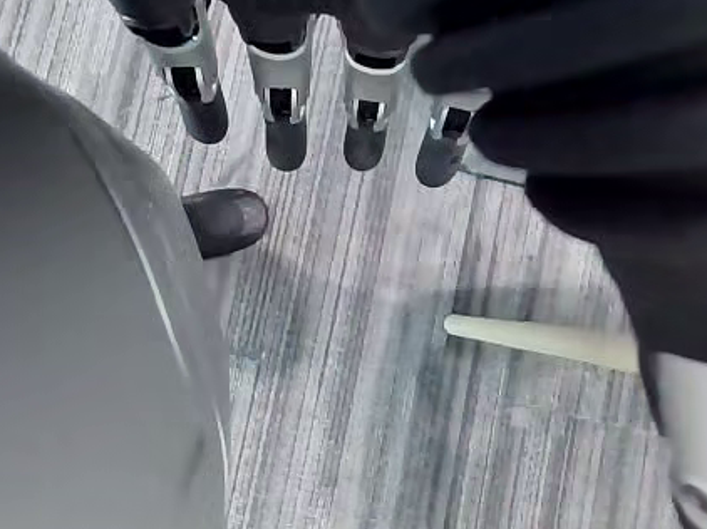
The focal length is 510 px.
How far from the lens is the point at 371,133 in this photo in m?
0.170

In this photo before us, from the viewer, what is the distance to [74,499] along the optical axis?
0.125m

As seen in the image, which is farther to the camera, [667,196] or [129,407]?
[129,407]

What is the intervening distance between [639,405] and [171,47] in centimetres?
66.4

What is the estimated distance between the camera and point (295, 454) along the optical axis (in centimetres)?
55.5

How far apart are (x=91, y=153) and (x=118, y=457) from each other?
94mm

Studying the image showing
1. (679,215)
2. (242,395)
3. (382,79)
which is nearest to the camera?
(679,215)

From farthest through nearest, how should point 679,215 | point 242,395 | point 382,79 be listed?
point 242,395 → point 382,79 → point 679,215

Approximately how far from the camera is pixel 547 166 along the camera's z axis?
0.222 ft

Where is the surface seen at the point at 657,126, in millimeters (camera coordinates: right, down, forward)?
(33, -15, 53)

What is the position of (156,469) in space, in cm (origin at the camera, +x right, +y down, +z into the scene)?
(-5.6, 5.9, 15.0)

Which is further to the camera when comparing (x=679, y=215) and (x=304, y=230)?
(x=304, y=230)

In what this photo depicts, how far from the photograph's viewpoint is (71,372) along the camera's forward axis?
133 mm

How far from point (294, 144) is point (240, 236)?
0.363 m

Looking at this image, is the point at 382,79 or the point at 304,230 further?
the point at 304,230

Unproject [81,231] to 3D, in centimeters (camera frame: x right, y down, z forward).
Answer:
(-7.7, -0.9, 14.8)

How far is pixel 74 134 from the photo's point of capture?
162 millimetres

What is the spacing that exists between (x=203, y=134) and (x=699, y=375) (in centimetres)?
16.7

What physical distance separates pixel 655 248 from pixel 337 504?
55.9 centimetres

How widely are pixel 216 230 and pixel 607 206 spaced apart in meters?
0.476

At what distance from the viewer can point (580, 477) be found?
596 mm

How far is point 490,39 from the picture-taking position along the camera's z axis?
0.059 metres

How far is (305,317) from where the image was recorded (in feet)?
1.860
